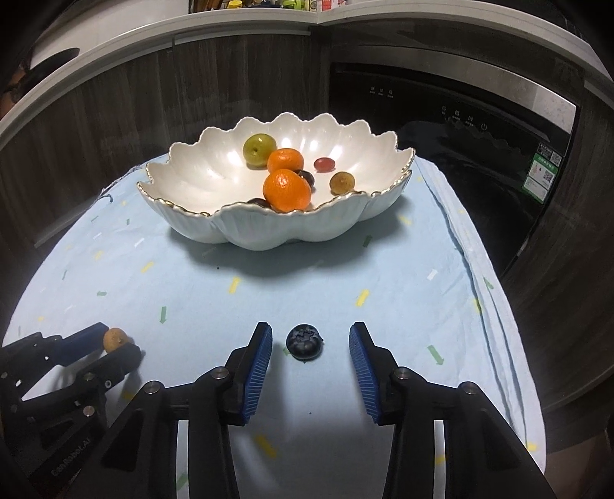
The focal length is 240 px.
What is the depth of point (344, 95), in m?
0.50
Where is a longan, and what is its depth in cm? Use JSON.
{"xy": [114, 339], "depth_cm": 11.5}
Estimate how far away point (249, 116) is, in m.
0.53
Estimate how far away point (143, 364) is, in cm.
12.2
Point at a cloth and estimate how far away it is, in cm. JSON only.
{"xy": [384, 268], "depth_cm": 18.3}
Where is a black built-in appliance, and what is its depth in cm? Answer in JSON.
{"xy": [461, 126], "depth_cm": 29.4}
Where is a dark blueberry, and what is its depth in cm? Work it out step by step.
Position in the image: (304, 341)
Endpoints: (294, 327), (314, 359)
Apparent size = sqrt((314 - 294)^2 + (359 - 327)^2) = 38 px
Actual size ≈ 2.2 cm
Depth = focal length * actual size / apparent size = 240 * 2.2 / 38 = 13.9 cm
